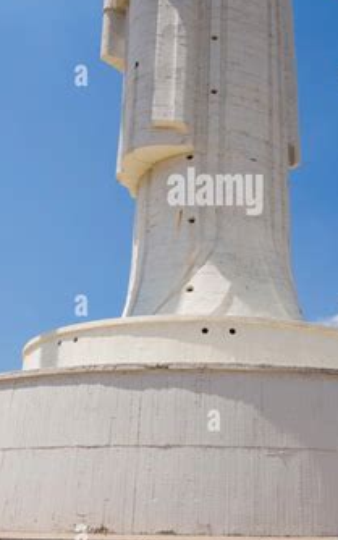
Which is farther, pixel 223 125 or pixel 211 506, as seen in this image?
pixel 223 125

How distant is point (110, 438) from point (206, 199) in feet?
23.1

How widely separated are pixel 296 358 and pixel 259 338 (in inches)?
35.2

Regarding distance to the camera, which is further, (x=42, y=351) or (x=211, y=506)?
(x=42, y=351)

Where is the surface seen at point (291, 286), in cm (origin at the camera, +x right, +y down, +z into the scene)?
(296, 40, 1868)

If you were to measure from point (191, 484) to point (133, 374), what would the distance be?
2.17 metres

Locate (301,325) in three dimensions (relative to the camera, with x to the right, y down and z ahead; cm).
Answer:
(281, 118, 1648)

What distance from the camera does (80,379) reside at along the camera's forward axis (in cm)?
1441

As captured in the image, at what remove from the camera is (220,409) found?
1358 cm

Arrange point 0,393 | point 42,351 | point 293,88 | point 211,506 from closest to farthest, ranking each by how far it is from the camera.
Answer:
point 211,506 → point 0,393 → point 42,351 → point 293,88

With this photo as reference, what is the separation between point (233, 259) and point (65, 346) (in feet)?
14.1

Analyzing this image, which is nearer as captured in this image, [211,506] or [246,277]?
[211,506]

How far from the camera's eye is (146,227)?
761 inches

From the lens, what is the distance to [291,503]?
13.1 meters

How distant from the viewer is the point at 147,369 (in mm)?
14053

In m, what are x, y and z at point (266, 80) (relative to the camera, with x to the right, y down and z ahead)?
(2.58, -5.05, 20.48)

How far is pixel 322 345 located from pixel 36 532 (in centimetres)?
686

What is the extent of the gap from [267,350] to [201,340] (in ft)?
4.47

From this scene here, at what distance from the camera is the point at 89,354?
54.6ft

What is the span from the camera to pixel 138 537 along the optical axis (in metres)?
12.3

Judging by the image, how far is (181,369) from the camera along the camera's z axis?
548 inches

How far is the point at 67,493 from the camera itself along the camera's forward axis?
1367cm

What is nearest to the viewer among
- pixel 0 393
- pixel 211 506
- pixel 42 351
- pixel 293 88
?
pixel 211 506
